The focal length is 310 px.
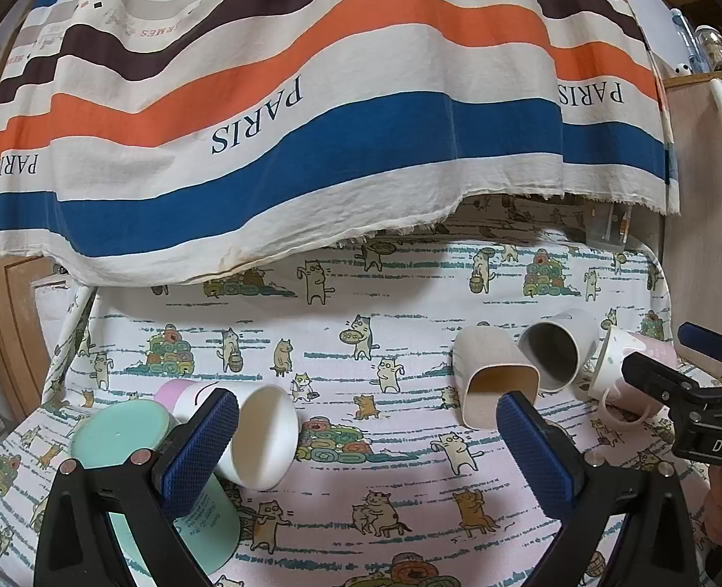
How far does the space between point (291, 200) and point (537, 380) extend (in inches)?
10.03

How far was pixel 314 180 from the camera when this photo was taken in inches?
8.87

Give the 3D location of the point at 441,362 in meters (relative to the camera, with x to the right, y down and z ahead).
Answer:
(0.098, 0.083, 0.359)

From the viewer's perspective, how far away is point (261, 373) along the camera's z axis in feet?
1.114

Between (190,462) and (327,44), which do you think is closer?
(190,462)

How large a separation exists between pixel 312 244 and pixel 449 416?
7.99 inches

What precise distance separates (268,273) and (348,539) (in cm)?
27.7

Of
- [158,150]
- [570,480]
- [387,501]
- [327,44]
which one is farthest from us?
[158,150]

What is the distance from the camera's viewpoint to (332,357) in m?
0.349

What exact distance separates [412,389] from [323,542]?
7.95 inches

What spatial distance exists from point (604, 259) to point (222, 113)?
55.4cm

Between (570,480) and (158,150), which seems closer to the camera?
(570,480)

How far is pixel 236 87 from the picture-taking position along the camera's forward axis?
0.873ft

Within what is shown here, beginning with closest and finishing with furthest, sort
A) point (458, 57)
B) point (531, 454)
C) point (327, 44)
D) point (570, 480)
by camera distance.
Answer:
point (570, 480) → point (531, 454) → point (327, 44) → point (458, 57)

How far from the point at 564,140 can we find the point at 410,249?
1.007ft

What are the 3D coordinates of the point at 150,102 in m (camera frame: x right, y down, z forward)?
(-0.264, -0.241, 0.260)

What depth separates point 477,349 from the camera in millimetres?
271

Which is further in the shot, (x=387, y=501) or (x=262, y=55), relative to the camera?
(x=262, y=55)

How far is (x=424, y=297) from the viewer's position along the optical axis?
0.353 m

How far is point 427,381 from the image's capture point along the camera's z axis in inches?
13.28

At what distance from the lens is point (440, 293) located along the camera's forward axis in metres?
0.353

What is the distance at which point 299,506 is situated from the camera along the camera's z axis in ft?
0.561

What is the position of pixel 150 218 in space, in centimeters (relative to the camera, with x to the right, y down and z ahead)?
(-22.0, -8.0, 26.0)
